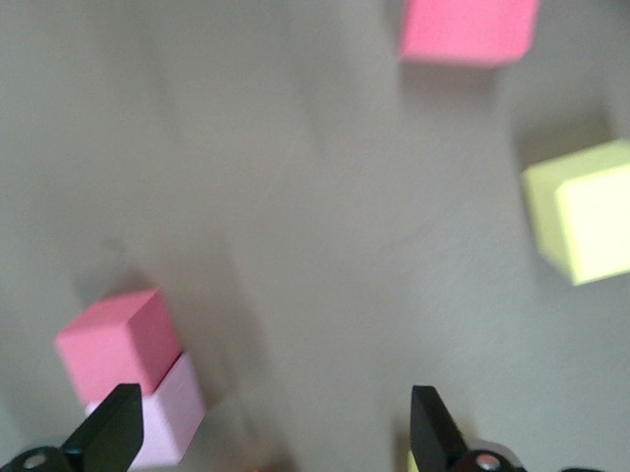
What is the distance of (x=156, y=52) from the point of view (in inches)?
12.51

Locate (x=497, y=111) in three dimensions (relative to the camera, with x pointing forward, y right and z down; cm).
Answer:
(30.5, 12.1, -8.3)

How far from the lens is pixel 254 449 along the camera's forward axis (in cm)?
41.0

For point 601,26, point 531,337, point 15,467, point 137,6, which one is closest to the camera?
point 15,467

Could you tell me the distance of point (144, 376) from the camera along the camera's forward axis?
331mm

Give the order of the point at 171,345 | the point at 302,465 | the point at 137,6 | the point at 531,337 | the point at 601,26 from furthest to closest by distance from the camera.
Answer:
the point at 302,465, the point at 171,345, the point at 531,337, the point at 137,6, the point at 601,26

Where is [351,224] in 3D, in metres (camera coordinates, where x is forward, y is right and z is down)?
(0.339, 0.027, -0.009)

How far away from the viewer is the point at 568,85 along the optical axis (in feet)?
0.97

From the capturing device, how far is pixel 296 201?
0.34 metres

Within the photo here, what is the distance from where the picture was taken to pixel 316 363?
0.38 m

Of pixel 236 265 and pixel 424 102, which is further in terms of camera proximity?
pixel 236 265

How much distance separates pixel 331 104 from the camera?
315 millimetres

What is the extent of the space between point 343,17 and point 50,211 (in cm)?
27.1

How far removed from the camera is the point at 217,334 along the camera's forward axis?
1.245 feet

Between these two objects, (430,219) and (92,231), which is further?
(92,231)

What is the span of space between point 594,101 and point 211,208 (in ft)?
0.89

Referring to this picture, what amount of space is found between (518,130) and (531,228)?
7.1 cm

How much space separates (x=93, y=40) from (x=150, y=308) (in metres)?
0.20

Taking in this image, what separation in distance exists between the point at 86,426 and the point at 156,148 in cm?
25.5

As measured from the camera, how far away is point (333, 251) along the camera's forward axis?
34.6 cm

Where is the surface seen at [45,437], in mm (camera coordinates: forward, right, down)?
(435, -263, 197)

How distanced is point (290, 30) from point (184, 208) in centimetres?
15.1

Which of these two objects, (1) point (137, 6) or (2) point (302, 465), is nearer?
(1) point (137, 6)
